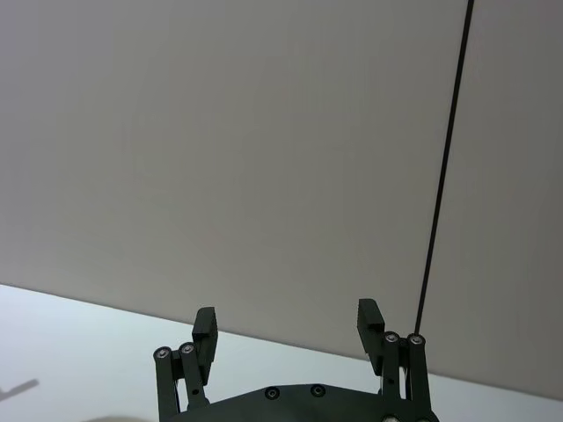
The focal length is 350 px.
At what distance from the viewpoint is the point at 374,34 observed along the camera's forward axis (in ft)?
0.829

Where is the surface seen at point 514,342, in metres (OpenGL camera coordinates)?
(0.215, -0.120, -0.313)

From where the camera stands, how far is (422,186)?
285mm

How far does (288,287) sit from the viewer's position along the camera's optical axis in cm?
36.3

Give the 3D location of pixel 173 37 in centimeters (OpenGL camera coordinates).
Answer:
(-9.0, 15.0, -29.6)

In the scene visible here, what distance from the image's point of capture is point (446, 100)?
0.256 metres

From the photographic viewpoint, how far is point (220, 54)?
0.953 feet

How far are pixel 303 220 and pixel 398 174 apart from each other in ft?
0.311

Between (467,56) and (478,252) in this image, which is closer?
(467,56)

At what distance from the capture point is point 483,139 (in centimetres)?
25.8

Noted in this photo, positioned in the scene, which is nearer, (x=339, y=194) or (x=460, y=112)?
(x=460, y=112)

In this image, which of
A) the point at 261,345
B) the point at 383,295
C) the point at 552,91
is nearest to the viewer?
the point at 552,91

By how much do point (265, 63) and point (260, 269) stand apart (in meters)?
0.199

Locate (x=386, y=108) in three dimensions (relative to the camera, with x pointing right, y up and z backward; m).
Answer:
(0.084, 0.080, -0.270)

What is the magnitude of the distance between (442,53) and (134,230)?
0.346m

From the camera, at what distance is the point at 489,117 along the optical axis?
251 mm

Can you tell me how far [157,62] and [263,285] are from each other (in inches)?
9.43

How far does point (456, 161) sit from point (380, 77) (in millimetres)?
88

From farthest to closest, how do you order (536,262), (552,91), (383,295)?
1. (383,295)
2. (536,262)
3. (552,91)

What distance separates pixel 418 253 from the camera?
1.010ft

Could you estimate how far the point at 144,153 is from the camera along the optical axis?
350 mm

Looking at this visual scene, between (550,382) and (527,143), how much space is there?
230 millimetres

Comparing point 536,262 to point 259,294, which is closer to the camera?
point 536,262
